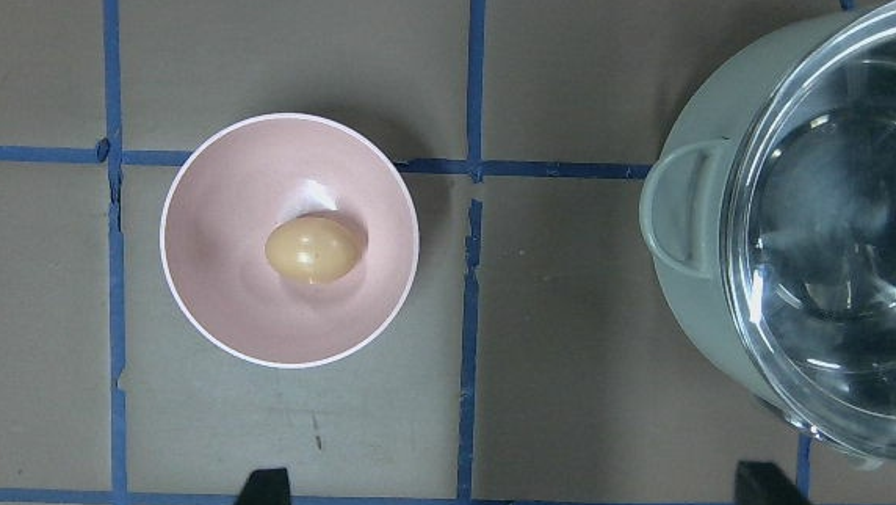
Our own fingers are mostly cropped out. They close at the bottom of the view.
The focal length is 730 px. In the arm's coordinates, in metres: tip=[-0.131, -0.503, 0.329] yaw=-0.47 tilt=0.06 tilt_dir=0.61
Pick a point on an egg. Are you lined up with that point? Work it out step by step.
Egg: pixel (312, 248)
Going straight down, the gripper lands at: (458, 280)
Offset right in the image ~ -0.090 m
Offset up in the image ~ 0.027 m
Image right, in the arm's axes = (cos(yaw), sin(yaw)) = (cos(-0.47), sin(-0.47)) = (0.892, -0.453)
Image up, in the arm's axes = (-sin(yaw), cos(yaw)) = (0.453, 0.892)
Move = offset right * image right + offset up * image up = -0.090 * (0.892, -0.453) + 0.027 * (0.453, 0.892) = (-0.068, 0.065) m
Goal = tip + move = (-0.131, -0.503) + (-0.068, 0.065) = (-0.199, -0.438) m
Length of the move = sqrt((-0.068)**2 + 0.065**2) = 0.094 m
Lined up (within 0.02 m)? 0.094 >= 0.02, so no
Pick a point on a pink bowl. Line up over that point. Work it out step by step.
Pink bowl: pixel (270, 170)
Going straight down, the gripper lands at: (458, 280)
Offset right in the image ~ -0.121 m
Offset up in the image ~ 0.077 m
Image right, in the arm's axes = (cos(yaw), sin(yaw)) = (cos(-0.47), sin(-0.47)) = (0.892, -0.453)
Image up, in the arm's axes = (-sin(yaw), cos(yaw)) = (0.453, 0.892)
Move = offset right * image right + offset up * image up = -0.121 * (0.892, -0.453) + 0.077 * (0.453, 0.892) = (-0.073, 0.123) m
Goal = tip + move = (-0.131, -0.503) + (-0.073, 0.123) = (-0.204, -0.380) m
Length of the move = sqrt((-0.073)**2 + 0.123**2) = 0.143 m
Lined up before the move (within 0.02 m)? 0.143 >= 0.02, so no
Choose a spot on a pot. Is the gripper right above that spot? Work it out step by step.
Pot: pixel (796, 190)
Going straight down, the gripper lands at: (458, 280)
Offset right in the image ~ 0.208 m
Offset up in the image ~ 0.058 m
Image right, in the arm's axes = (cos(yaw), sin(yaw)) = (cos(-0.47), sin(-0.47)) = (0.892, -0.453)
Image up, in the arm's axes = (-sin(yaw), cos(yaw)) = (0.453, 0.892)
Move = offset right * image right + offset up * image up = 0.208 * (0.892, -0.453) + 0.058 * (0.453, 0.892) = (0.212, -0.042) m
Goal = tip + move = (-0.131, -0.503) + (0.212, -0.042) = (0.081, -0.545) m
Length of the move = sqrt(0.212**2 + (-0.042)**2) = 0.216 m
Lined up (within 0.02 m)? 0.216 >= 0.02, so no
